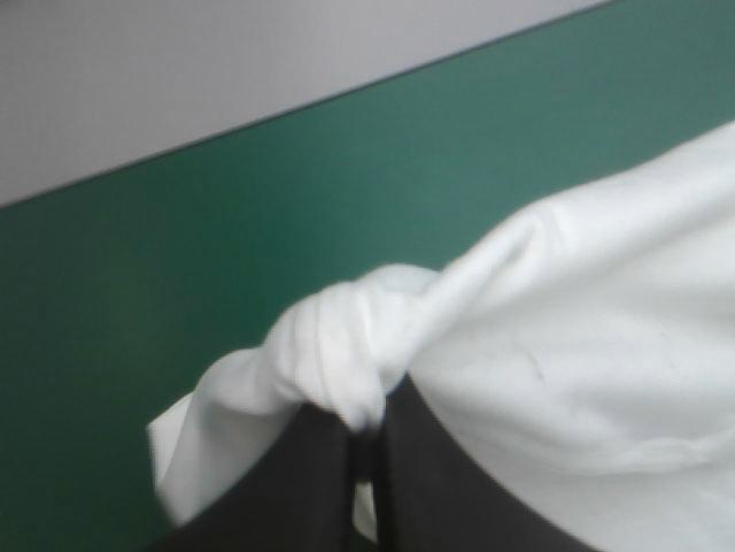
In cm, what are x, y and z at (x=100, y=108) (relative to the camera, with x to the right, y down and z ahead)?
(-16.3, -8.7, 35.7)

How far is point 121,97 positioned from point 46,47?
3.12 inches

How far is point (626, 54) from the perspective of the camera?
0.314 meters

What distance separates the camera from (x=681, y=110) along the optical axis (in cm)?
29.3

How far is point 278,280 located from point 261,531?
0.230 m

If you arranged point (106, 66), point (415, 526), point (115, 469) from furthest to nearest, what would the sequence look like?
point (106, 66) → point (115, 469) → point (415, 526)

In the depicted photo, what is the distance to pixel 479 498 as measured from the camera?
69mm

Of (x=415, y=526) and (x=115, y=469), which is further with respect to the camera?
(x=115, y=469)

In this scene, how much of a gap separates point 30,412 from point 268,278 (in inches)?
5.17

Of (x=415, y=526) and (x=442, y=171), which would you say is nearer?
(x=415, y=526)

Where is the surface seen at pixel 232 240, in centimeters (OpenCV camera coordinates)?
(-7.0, -0.4, 30.3)

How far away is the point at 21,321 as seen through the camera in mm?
304

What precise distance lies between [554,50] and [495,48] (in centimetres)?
3.2

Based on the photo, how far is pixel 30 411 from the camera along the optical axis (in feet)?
0.922

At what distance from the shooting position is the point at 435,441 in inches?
3.31

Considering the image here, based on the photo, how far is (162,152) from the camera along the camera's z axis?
13.27 inches

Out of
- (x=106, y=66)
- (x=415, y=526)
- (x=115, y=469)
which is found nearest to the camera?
(x=415, y=526)

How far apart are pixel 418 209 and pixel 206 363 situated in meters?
0.130

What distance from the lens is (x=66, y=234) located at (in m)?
0.324

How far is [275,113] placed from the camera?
0.334 metres

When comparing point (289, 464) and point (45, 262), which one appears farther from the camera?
point (45, 262)

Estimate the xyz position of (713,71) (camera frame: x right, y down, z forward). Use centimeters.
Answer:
(18.3, -9.2, 30.0)

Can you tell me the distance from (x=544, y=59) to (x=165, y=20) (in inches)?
9.58
